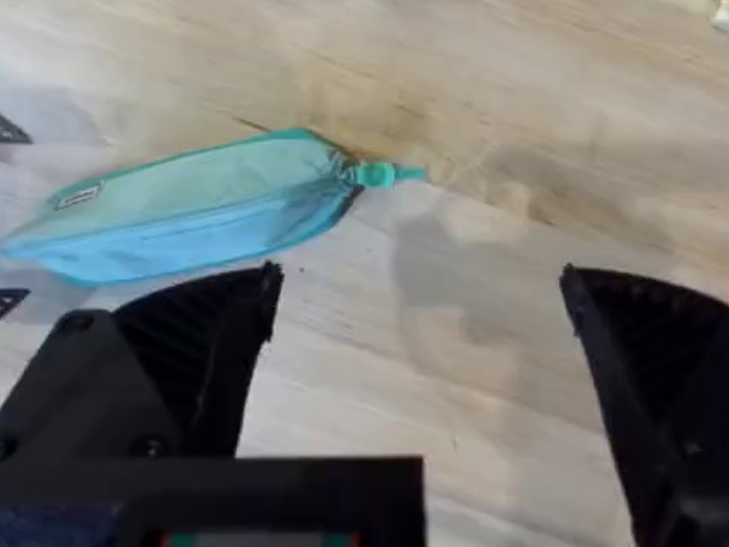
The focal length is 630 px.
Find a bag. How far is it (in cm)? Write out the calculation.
Pixel: (187, 208)
Edges: (9, 258), (388, 163)
Span in pixels = √((388 - 9)² + (258 - 163)²) = 391 px
Physical span ≈ 26.4 cm
Depth = focal length · physical span / span in pixels = 630 · 26.4 / 391 = 42.5 cm
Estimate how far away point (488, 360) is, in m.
0.481
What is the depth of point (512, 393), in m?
0.482
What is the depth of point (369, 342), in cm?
48.6
